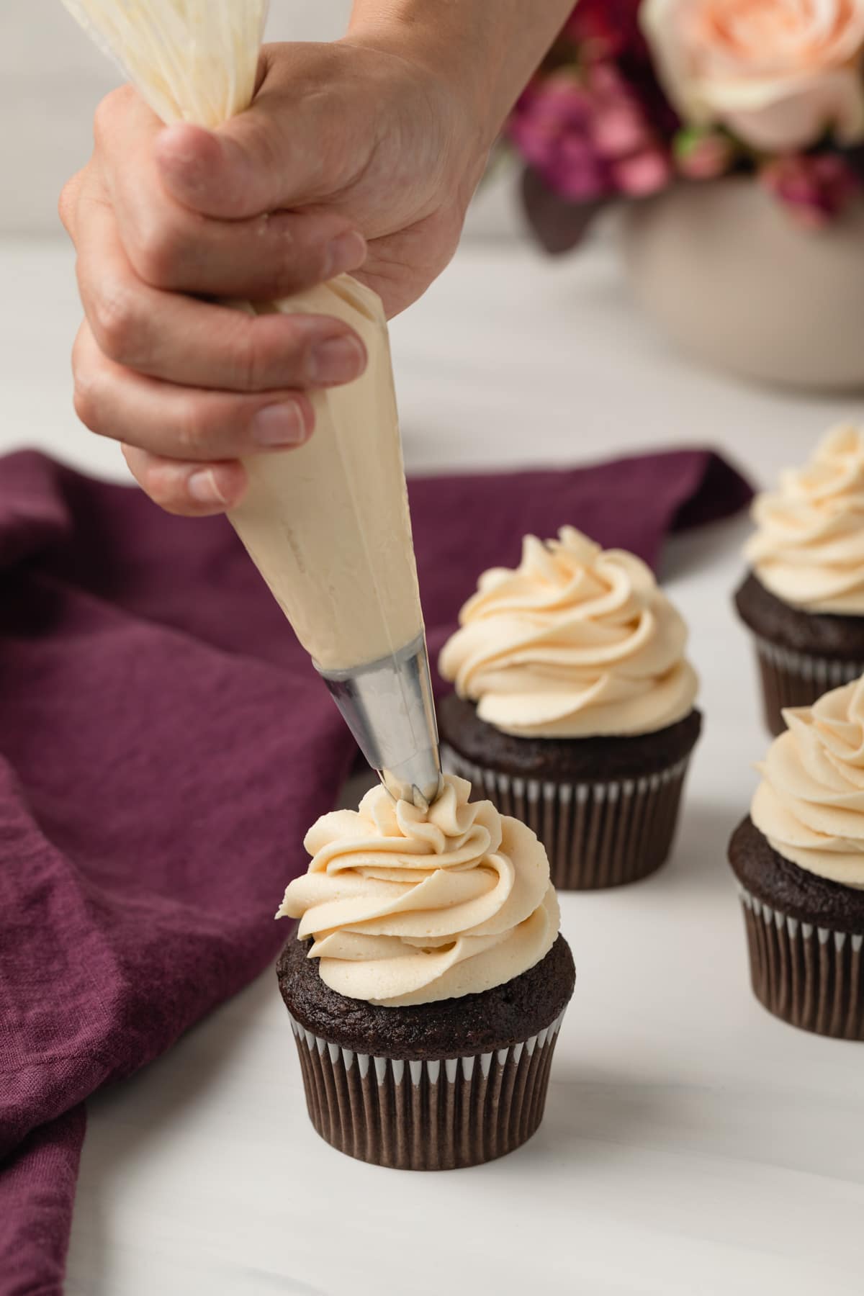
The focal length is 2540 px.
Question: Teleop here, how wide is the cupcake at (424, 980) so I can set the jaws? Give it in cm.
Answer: roughly 6.6 cm

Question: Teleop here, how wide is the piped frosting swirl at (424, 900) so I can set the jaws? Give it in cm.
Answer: roughly 6.2 cm

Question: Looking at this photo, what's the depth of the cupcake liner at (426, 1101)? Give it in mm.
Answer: roughly 577 mm

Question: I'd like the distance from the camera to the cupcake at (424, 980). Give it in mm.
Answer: roughly 563 mm

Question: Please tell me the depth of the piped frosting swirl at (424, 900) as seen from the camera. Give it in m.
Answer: roughly 0.567 m

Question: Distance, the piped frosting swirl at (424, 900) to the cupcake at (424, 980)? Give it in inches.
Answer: roughly 0.7 in

